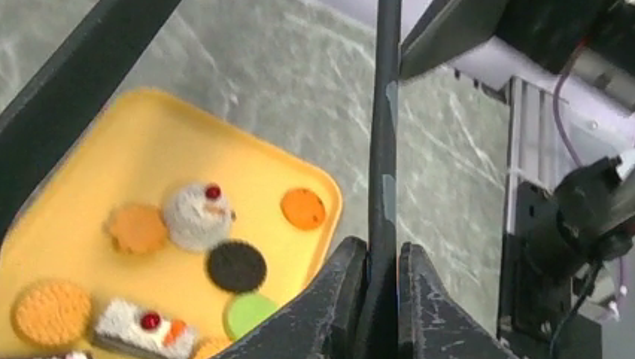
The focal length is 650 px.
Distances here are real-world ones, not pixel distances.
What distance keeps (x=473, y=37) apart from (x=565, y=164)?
23.50 inches

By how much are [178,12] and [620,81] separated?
531 millimetres

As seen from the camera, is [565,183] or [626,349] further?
[626,349]

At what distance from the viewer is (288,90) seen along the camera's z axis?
2.275 feet

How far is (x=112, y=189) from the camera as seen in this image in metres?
0.553

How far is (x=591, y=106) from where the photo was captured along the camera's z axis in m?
0.870

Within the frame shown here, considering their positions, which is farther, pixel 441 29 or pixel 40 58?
pixel 40 58

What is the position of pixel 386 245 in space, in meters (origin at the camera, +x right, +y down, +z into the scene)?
(0.014, 0.013, 0.130)

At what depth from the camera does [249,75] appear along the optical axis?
686mm

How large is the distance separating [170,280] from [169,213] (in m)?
0.054

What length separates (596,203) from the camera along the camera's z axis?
56.1cm

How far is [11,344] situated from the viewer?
46.3 centimetres

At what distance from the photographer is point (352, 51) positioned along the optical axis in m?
0.768

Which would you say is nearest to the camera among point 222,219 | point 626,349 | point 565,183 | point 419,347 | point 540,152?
point 419,347

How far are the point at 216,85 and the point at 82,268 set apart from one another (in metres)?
0.234

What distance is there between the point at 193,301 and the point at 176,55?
262 mm

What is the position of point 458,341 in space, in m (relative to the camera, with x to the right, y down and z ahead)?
(0.019, 0.022, 0.085)

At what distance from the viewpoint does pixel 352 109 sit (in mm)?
714

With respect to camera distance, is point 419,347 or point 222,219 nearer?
point 419,347

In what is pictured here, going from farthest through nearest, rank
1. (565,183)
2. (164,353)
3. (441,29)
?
1. (565,183)
2. (164,353)
3. (441,29)

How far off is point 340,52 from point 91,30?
623mm

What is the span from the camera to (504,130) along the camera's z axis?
0.795 m

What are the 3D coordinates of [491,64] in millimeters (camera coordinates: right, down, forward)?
(238, -157, 853)
